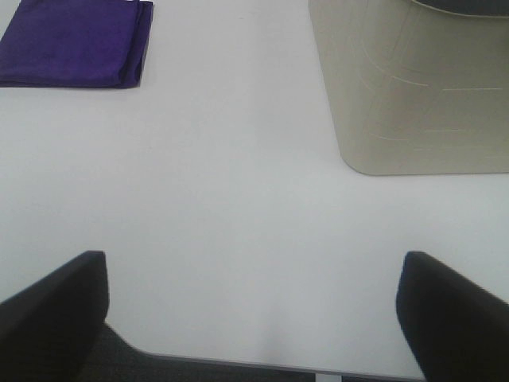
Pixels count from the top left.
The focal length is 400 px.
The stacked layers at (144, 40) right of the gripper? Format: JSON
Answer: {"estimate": false}
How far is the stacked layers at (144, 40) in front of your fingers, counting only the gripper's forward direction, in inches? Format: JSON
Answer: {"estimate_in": 16.6}
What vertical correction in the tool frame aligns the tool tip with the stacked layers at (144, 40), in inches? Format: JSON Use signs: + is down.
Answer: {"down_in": -2.1}
